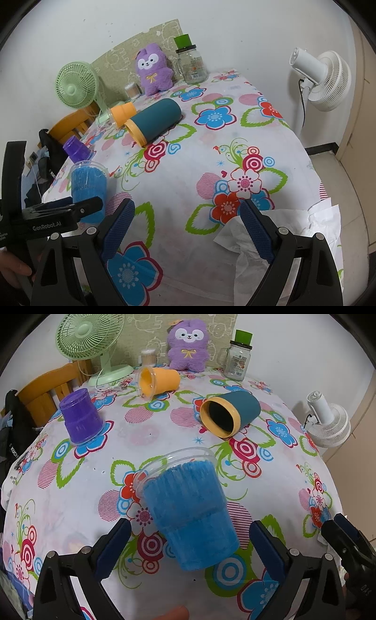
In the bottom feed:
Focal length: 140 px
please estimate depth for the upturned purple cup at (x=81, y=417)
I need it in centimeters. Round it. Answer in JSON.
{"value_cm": 16}

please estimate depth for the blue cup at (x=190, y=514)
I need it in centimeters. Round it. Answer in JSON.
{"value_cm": 9}

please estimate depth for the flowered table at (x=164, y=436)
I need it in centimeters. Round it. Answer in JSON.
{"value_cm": 21}

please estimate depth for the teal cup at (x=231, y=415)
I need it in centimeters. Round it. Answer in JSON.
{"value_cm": 17}

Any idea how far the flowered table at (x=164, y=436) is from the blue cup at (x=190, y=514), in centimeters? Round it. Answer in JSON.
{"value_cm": 15}

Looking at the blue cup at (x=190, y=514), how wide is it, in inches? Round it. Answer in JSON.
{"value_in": 2}

